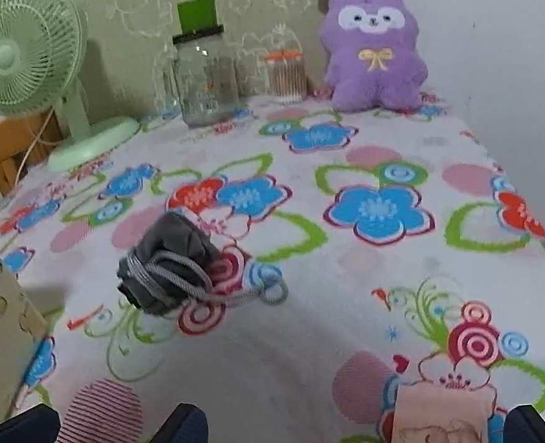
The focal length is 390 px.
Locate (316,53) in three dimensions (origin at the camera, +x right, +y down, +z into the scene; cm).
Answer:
(5.9, -28.0, 59.2)

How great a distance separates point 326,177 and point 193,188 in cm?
12.7

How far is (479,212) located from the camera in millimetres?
258

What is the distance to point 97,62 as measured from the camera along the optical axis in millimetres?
636

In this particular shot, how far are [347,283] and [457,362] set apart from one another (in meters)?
0.080

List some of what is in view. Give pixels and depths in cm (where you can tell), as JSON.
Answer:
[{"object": "flowered tablecloth", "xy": [294, 362], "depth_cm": 17.8}, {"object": "plush rabbit", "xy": [373, 52], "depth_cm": 46.0}, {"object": "green desk fan", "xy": [27, 55]}]

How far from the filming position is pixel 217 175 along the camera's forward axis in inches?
15.01

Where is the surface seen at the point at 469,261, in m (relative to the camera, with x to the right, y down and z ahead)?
(0.121, 0.022, 0.215)

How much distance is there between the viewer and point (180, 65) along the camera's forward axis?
0.493 meters

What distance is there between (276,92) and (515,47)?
0.409 metres

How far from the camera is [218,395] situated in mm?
171

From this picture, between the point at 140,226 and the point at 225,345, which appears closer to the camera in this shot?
the point at 225,345

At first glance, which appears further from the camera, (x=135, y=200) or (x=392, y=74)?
(x=392, y=74)

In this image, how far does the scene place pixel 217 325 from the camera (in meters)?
0.210

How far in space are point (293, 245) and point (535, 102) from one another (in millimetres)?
590

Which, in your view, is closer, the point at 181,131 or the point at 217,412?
the point at 217,412

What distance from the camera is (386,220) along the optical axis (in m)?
0.266

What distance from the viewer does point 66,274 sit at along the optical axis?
0.292 metres
